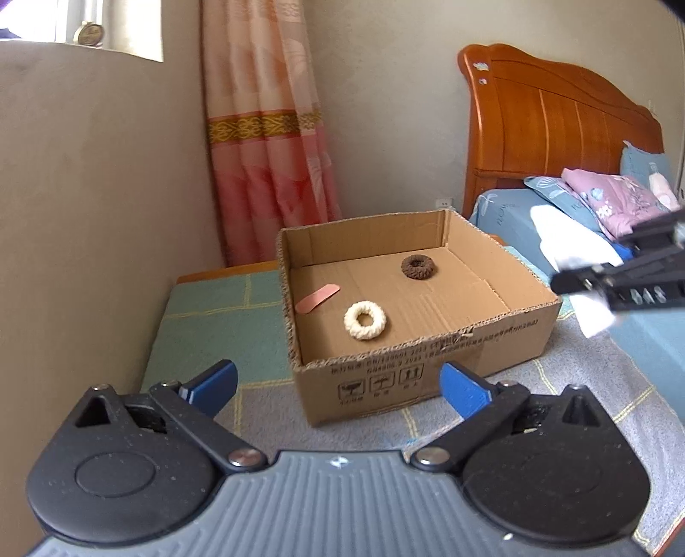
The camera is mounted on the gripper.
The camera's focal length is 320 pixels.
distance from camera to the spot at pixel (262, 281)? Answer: 43.6 centimeters
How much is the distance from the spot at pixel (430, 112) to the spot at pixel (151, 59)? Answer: 106.7 centimeters
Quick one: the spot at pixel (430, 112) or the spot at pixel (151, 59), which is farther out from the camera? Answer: the spot at pixel (430, 112)
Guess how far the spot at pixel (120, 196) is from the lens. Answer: 29.9 centimeters
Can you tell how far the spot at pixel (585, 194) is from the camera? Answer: 82.3 centimeters
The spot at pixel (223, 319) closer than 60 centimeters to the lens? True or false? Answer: true
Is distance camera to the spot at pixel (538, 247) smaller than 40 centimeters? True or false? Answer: false
